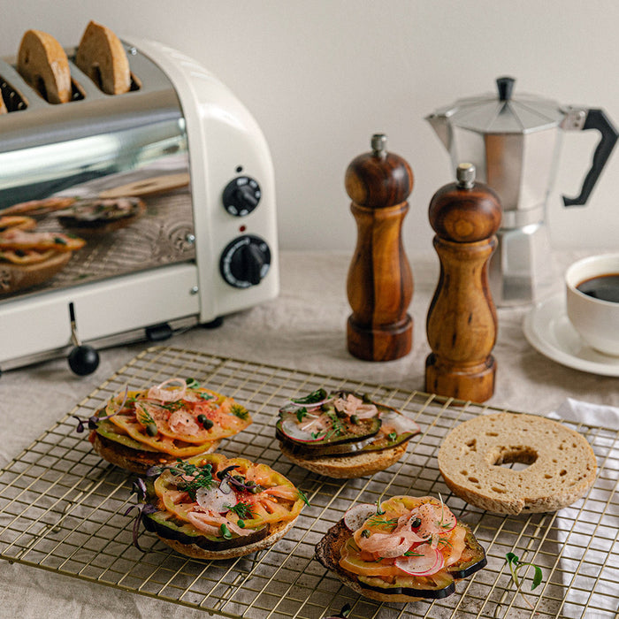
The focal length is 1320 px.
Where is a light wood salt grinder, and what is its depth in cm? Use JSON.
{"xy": [462, 289], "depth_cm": 93.9}
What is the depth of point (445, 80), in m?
1.188
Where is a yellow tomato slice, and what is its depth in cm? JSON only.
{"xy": [262, 501], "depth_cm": 80.6}
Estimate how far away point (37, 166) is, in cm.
94.1
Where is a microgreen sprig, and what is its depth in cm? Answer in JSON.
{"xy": [141, 509], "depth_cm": 79.3}
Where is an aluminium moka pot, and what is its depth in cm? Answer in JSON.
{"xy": [520, 174], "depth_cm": 106.7}
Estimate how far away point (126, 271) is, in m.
1.019
